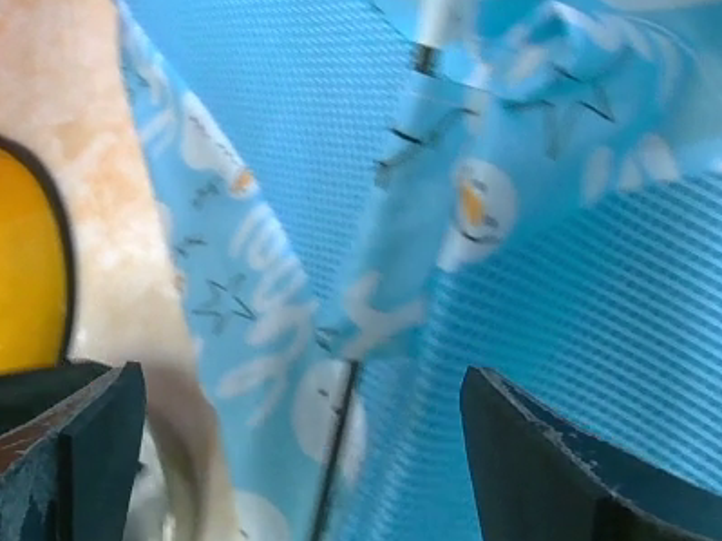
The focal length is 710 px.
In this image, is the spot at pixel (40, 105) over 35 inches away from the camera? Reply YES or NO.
NO
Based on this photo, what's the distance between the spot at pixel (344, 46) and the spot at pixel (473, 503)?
Approximately 5.8 inches
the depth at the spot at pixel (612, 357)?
Approximately 7.2 inches
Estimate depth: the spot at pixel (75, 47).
Approximately 16.5 inches
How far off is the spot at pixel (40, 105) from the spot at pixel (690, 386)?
Approximately 15.8 inches
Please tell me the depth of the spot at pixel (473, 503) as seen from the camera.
Approximately 7.8 inches
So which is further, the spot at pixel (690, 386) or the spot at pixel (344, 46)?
The spot at pixel (344, 46)
